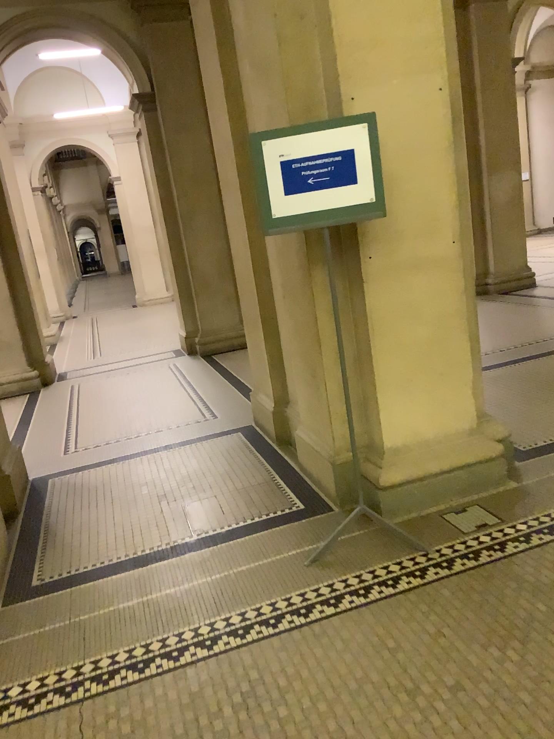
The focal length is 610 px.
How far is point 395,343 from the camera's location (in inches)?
115

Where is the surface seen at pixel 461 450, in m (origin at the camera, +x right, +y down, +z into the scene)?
(0.93, 0.45, 3.08)

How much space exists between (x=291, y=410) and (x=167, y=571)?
1.52 metres

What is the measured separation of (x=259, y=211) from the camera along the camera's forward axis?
3.56 meters

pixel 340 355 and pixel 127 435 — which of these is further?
pixel 127 435

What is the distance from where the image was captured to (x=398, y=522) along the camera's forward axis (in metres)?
2.88

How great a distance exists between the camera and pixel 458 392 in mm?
3070

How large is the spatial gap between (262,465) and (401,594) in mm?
1671

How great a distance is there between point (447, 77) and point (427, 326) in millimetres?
1128

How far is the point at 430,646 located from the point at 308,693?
0.43 metres

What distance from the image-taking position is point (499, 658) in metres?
1.94

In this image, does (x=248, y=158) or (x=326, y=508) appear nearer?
(x=326, y=508)

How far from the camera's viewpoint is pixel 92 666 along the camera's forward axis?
220 cm

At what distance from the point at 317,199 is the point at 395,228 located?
0.52m

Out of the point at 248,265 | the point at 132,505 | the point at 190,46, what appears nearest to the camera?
the point at 132,505

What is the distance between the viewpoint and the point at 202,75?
14.0 feet

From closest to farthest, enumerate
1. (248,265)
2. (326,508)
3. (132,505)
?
(326,508), (132,505), (248,265)

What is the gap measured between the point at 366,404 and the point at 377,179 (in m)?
1.08

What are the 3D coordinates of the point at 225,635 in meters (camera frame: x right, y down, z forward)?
(-0.19, 1.01, 2.27)

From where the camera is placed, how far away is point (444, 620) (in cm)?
216

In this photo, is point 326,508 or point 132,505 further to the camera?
point 132,505

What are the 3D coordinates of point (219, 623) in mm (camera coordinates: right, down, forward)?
(-215, 1002, 2340)

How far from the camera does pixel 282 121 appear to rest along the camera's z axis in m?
2.80
